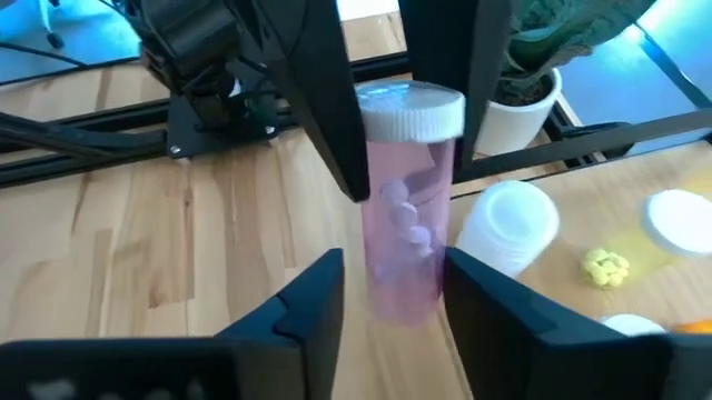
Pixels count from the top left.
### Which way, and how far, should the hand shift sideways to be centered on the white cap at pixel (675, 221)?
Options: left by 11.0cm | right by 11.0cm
right by 11.0cm

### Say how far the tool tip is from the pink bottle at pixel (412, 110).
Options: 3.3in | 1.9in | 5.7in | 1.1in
1.9in

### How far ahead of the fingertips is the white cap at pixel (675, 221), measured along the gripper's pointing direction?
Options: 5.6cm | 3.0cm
3.0cm

